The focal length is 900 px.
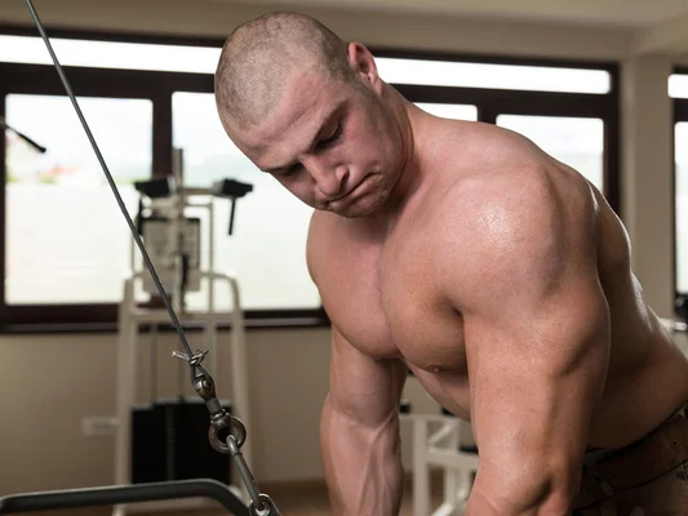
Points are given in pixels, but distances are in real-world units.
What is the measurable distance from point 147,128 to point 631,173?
2.56m

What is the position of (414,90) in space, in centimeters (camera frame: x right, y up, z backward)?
(36, 84, -451)

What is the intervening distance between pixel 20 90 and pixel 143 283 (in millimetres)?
1136

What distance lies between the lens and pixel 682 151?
5.04m

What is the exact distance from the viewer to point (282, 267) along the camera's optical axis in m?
4.41

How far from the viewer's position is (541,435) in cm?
72

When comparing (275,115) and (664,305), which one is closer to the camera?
(275,115)

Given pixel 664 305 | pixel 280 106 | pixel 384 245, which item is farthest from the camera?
pixel 664 305

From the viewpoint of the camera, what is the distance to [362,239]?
93cm

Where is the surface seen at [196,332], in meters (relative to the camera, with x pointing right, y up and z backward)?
(-0.70, -0.35, -4.26)

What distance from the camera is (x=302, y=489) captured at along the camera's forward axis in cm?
427

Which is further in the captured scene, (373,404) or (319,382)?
(319,382)

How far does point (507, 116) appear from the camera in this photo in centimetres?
471

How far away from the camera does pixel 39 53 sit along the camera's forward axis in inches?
161

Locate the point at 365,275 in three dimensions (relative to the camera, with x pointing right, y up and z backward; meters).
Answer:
(0.02, -0.02, -0.92)

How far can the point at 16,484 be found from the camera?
4.03m

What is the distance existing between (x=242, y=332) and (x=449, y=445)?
99 cm

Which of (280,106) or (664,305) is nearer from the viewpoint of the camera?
(280,106)

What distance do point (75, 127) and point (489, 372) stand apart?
374 centimetres

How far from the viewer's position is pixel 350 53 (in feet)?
2.61

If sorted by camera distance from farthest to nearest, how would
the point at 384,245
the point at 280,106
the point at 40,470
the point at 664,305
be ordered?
the point at 664,305, the point at 40,470, the point at 384,245, the point at 280,106

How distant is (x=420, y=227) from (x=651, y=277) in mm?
4319

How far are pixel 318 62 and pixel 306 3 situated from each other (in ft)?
11.9
